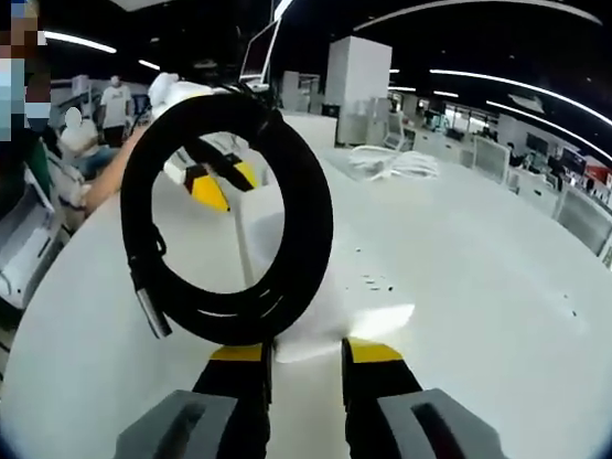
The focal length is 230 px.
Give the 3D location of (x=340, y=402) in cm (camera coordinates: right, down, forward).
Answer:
(1.9, 9.7, 10.3)

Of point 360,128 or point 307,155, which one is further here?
point 360,128

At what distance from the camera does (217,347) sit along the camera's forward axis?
128 millimetres

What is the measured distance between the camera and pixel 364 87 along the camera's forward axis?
3818 millimetres

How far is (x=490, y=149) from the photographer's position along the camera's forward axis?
5.086ft

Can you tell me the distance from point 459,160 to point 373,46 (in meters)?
3.220

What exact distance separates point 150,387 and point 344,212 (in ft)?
0.914

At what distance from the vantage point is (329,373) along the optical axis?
120 millimetres

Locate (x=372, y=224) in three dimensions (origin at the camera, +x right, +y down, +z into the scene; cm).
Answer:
(8.1, -0.6, 27.9)

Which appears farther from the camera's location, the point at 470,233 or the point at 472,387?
the point at 470,233

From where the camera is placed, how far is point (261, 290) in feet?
0.299

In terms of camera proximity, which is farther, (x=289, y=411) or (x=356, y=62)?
(x=356, y=62)

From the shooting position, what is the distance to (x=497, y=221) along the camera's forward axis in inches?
13.35

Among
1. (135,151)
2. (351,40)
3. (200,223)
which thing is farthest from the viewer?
(351,40)

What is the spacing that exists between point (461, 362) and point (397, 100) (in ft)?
18.089

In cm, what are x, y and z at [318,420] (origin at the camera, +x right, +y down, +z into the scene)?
(0.6, 10.2, 9.3)

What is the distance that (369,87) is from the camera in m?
3.826

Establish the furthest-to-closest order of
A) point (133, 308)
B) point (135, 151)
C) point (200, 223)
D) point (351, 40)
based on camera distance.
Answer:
point (351, 40), point (200, 223), point (133, 308), point (135, 151)

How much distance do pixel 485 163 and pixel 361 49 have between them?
345.2cm

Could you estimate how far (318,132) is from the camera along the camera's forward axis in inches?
77.96

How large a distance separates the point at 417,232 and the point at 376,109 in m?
3.750

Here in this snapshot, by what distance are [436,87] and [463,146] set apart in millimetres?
3002

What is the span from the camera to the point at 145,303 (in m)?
0.072
